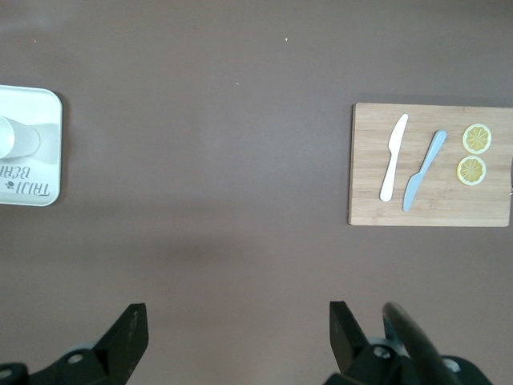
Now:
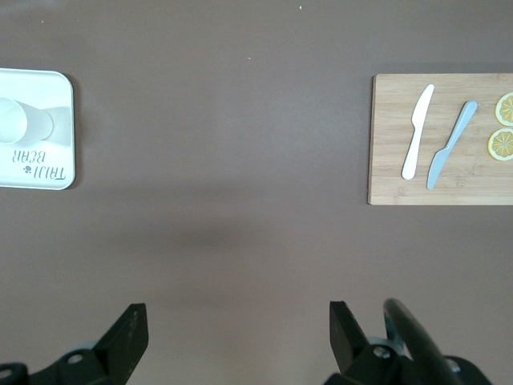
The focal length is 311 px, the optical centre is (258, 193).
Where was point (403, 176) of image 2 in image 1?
[381, 198]
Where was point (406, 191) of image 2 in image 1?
[384, 212]
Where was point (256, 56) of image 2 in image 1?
[243, 82]
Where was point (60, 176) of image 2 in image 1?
[44, 193]
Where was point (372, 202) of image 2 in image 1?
[352, 222]
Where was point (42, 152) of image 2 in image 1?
[27, 168]
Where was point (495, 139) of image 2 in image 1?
[463, 165]
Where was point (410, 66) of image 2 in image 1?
[387, 97]
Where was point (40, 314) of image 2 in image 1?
[13, 336]
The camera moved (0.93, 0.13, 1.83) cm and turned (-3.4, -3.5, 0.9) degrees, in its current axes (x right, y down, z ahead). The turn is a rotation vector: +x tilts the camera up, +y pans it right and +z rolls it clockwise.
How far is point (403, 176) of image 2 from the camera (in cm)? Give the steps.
In image 1: (381, 198)
Lens distortion: small
Without the rotation = (381, 198) rotated by (3.4, 3.5, -0.9) degrees = (404, 177)
Parallax in x = 404 − 403 = 1 px, too small to triangulate
Depth by eye ≈ 57.4 cm
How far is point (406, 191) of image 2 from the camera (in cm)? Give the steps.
In image 1: (384, 212)
Lens distortion: small
Without the rotation = (384, 212) rotated by (3.4, 3.5, -0.9) degrees = (407, 192)
Parallax in x = 407 − 406 = 1 px, too small to triangulate
Depth by eye ≈ 57.9 cm
